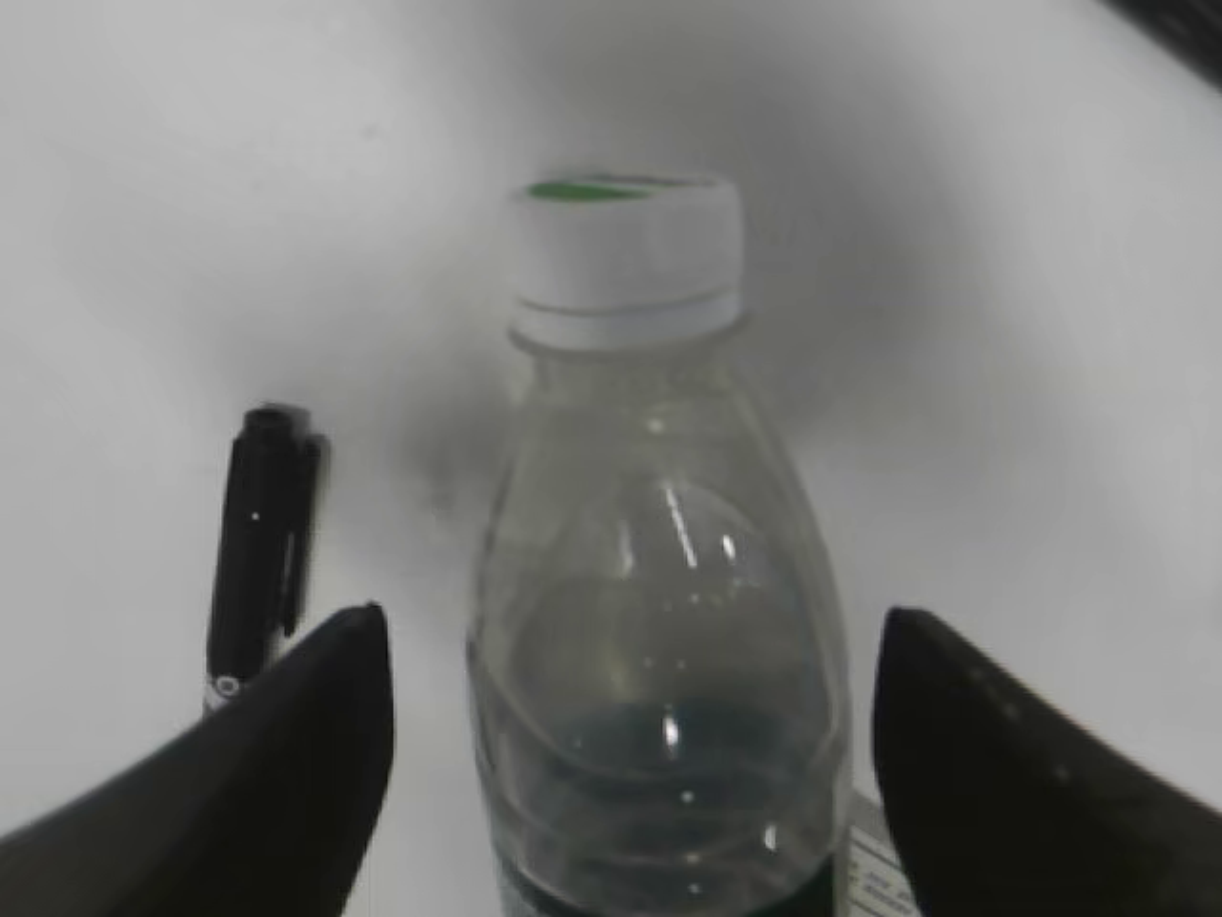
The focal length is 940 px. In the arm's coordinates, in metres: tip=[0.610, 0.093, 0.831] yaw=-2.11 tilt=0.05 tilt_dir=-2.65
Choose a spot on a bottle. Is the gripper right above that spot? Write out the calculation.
Bottle: pixel (659, 679)
Spot straight below the gripper: (616, 516)
Error right in the picture ≈ 0.008 m
Error up in the picture ≈ -0.025 m
Picture right, in the arm's axes = (cos(yaw), sin(yaw)) = (cos(-2.11), sin(-2.11)) = (-0.513, -0.858)
Picture up, in the arm's axes = (-sin(yaw), cos(yaw)) = (0.858, -0.513)
Move = error right · picture right + error up · picture up = 0.008 · (-0.513, -0.858) + (-0.025) · (0.858, -0.513) = (-0.026, 0.006) m
Target = tip + move = (0.610, 0.093) + (-0.026, 0.006) = (0.584, 0.099) m
Distance to move = √((-0.026)² + 0.006²) = 0.027 m
Lined up (within 0.02 m)? 0.027 ≥ 0.02, so no
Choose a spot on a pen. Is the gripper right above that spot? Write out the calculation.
Pen: pixel (273, 463)
Spot straight below the gripper: (616, 516)
Error right in the picture ≈ -0.056 m
Error up in the picture ≈ 0.013 m
Picture right, in the arm's axes = (cos(yaw), sin(yaw)) = (cos(-2.11), sin(-2.11)) = (-0.513, -0.858)
Picture up, in the arm's axes = (-sin(yaw), cos(yaw)) = (0.858, -0.513)
Move = error right · picture right + error up · picture up = -0.056 · (-0.513, -0.858) + 0.013 · (0.858, -0.513) = (0.040, 0.041) m
Target = tip + move = (0.610, 0.093) + (0.040, 0.041) = (0.650, 0.134) m
Distance to move = √(0.040² + 0.041²) = 0.057 m
Lined up (within 0.02 m)? 0.057 ≥ 0.02, so no
